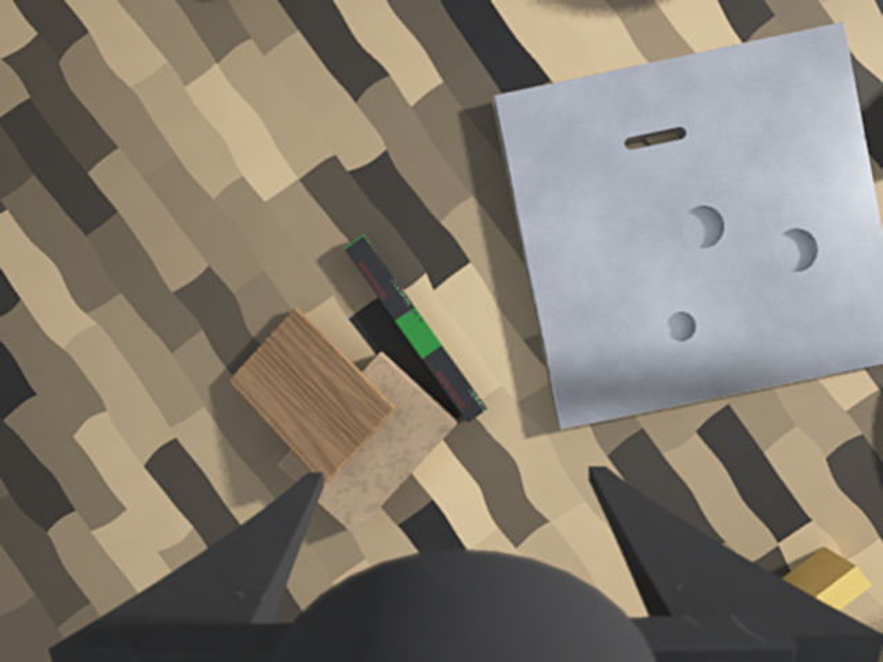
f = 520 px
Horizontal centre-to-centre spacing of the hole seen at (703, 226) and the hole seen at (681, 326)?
5 centimetres
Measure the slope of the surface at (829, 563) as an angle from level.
90 degrees
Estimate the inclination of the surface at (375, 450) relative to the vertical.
90 degrees
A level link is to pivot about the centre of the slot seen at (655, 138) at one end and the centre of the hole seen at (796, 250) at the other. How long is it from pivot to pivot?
9 centimetres
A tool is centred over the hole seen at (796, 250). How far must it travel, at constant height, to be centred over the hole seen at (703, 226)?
5 centimetres
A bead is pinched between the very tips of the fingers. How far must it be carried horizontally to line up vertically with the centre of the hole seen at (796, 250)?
19 centimetres
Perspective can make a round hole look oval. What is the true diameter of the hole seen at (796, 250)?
2 centimetres
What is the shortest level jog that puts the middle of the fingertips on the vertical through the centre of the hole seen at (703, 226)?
15 centimetres
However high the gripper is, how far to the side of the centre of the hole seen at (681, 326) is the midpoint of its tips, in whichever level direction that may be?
12 centimetres
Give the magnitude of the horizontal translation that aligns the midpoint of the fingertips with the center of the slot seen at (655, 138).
16 centimetres
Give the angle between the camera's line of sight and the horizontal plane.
88 degrees
